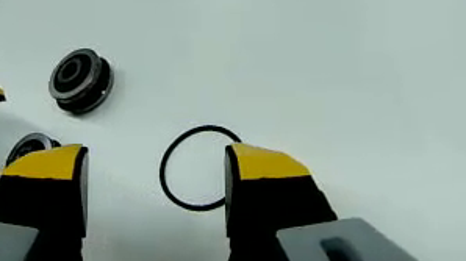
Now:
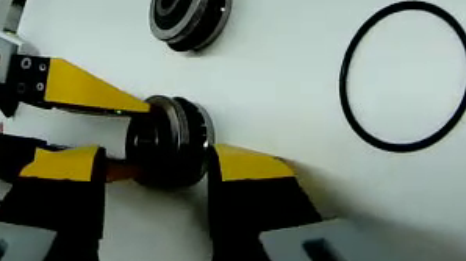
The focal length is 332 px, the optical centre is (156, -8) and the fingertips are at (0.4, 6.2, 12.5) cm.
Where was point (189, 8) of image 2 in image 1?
[81, 84]
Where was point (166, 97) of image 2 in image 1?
[46, 137]
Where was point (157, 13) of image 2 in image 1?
[57, 78]
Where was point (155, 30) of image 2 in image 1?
[52, 89]
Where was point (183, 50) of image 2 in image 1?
[67, 110]
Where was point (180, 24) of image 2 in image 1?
[71, 92]
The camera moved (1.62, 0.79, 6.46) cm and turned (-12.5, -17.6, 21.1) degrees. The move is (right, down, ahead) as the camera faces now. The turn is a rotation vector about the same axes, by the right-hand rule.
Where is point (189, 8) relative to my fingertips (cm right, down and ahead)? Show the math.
Match in image 1: (81, 84)
Lens distortion: too large to triangulate
Depth by eye ~ 14.1 cm
Right of the camera = (x - centre x) * depth / focal length = (189 - 156) * 14.1 / 332 = 1.4 cm
Down from the camera = (y - centre y) * depth / focal length = (8 - (-8)) * 14.1 / 332 = 0.7 cm
Offset = (right, down, depth) - fingertips = (1.4, 0.7, 14.1) - (0.4, 6.2, 12.5) = (1.0, -5.5, 1.6) cm
Between the fingers? no
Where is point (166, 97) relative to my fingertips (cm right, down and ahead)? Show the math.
Match in image 1: (46, 137)
Lens distortion: too large to triangulate
Depth by eye ~ 13.3 cm
Right of the camera ~ 0.4 cm
Down from the camera ~ 4.4 cm
Offset = (right, down, depth) - fingertips = (0.4, 4.4, 13.3) - (0.4, 6.2, 12.5) = (0.0, -1.8, 0.8) cm
Between the fingers? no
